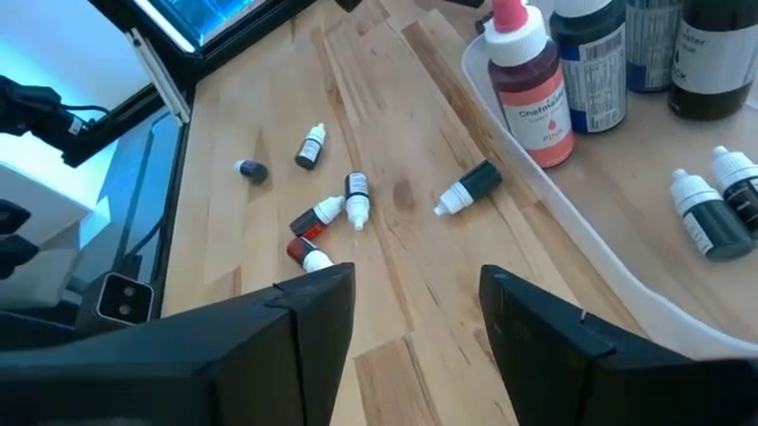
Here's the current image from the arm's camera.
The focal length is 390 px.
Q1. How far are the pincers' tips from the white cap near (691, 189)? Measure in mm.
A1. My estimate: 161 millimetres.

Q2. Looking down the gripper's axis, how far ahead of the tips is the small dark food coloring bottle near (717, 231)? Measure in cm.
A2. The small dark food coloring bottle near (717, 231): 6.2 centimetres.

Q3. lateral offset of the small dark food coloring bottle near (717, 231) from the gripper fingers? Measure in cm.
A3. Best guess: 13.8 centimetres right.

